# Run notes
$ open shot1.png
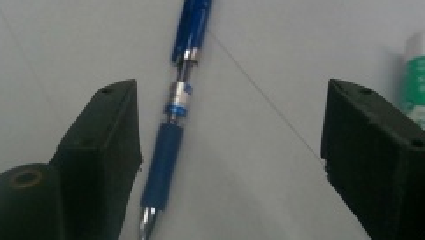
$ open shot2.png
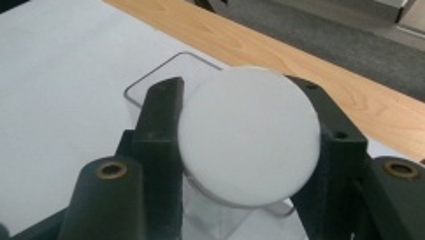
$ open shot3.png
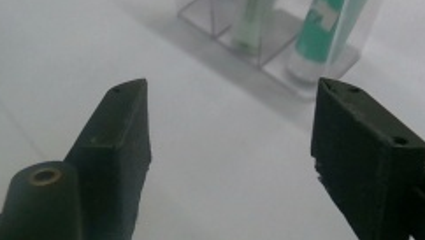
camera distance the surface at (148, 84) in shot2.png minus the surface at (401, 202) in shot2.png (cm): 19.3
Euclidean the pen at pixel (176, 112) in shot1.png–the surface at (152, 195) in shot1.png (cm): 4.0
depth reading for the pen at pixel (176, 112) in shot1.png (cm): 18.2
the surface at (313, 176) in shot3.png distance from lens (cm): 20.8
